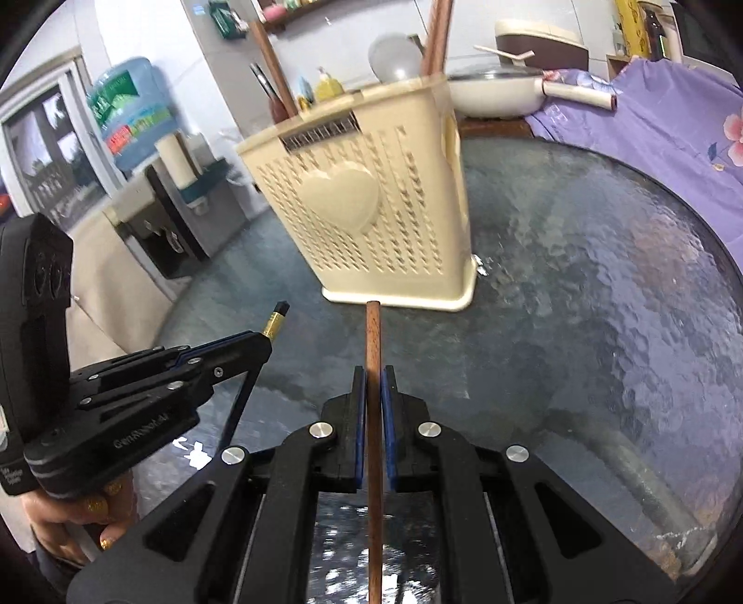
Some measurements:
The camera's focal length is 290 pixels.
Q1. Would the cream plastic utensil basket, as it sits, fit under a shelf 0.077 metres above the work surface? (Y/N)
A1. N.

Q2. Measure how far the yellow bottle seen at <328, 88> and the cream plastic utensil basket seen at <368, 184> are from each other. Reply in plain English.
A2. The distance from the yellow bottle seen at <328, 88> to the cream plastic utensil basket seen at <368, 184> is 1.016 metres.

